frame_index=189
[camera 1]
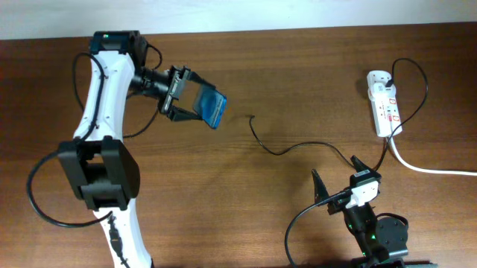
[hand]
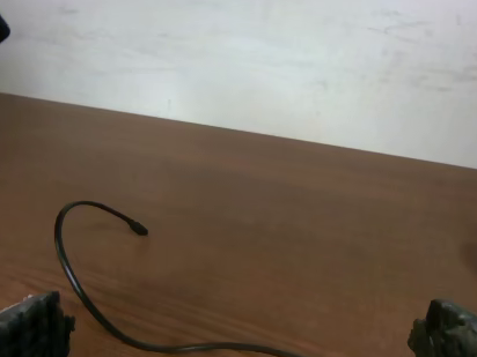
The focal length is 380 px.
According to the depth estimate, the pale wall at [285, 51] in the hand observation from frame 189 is 58.4 centimetres from the camera.
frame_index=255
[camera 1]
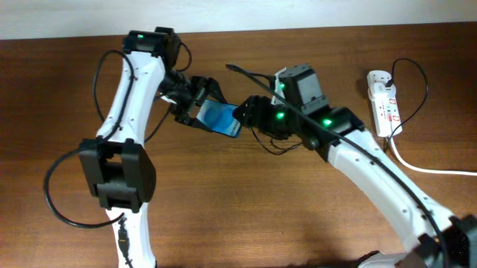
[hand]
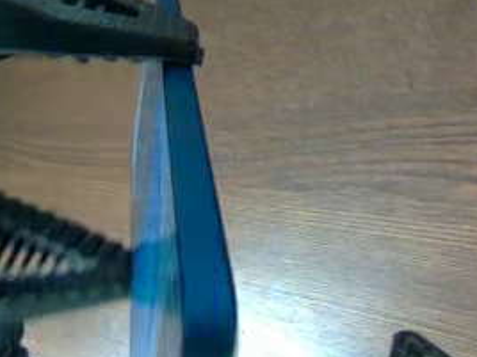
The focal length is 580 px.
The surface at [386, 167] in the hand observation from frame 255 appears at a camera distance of 30.1 centimetres.
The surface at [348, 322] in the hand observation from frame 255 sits 32.6 centimetres from the camera.
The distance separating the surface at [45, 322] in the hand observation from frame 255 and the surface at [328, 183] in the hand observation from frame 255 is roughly 35.9 centimetres.
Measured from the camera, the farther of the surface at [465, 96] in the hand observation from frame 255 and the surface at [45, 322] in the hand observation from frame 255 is the surface at [45, 322] in the hand observation from frame 255.
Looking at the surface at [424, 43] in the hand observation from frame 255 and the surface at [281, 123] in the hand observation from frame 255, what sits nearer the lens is the surface at [424, 43] in the hand observation from frame 255.
